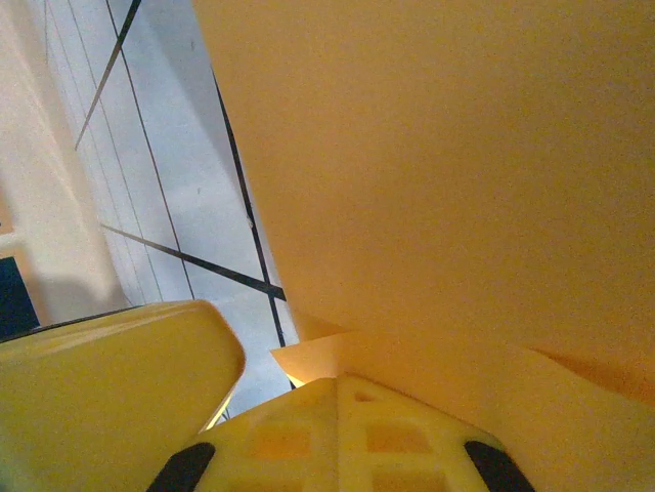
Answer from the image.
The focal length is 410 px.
What depth would a depth sensor at the camera report for the surface at x=36, y=85 in millimetres? Digits only.
Answer: 529
Tell me the distance from the viewpoint to the surface at x=208, y=175. In millimetres, please. Digits only.
Answer: 135
Work out how far the surface at x=298, y=144 is from the camera's viewpoint. In millimetres, please. Digits only.
Answer: 85
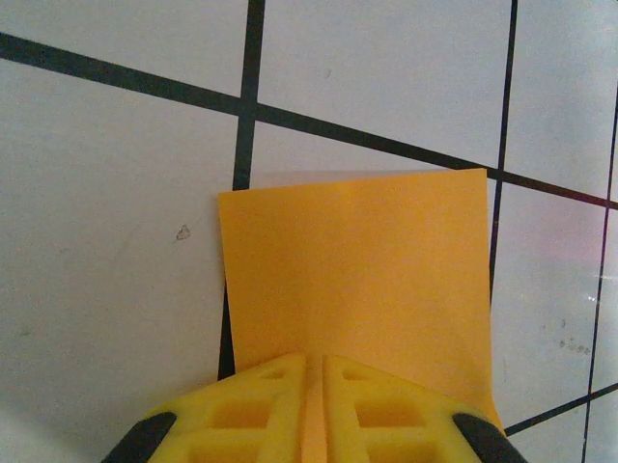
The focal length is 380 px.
What depth would a depth sensor at the camera report for the surface at x=423, y=136 in millimetres? Digits only.
Answer: 114
Tell me the distance from the viewpoint to the surface at x=575, y=194. In millimetres, please. Digits only.
Answer: 173
Work out how far the surface at x=129, y=159 is from the camera's viewpoint. In millimetres, please. Digits only.
Answer: 71
